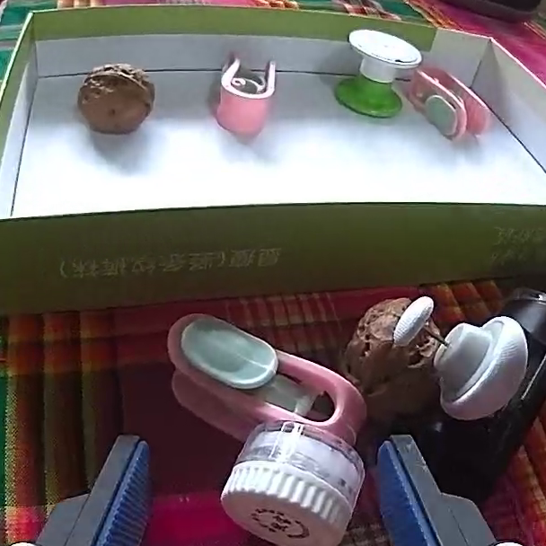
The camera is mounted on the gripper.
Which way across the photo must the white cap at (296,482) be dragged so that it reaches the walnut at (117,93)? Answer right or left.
left
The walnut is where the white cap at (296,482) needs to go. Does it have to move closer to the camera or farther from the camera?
farther
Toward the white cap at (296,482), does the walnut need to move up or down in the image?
down
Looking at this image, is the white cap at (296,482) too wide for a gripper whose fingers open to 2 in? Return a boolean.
false
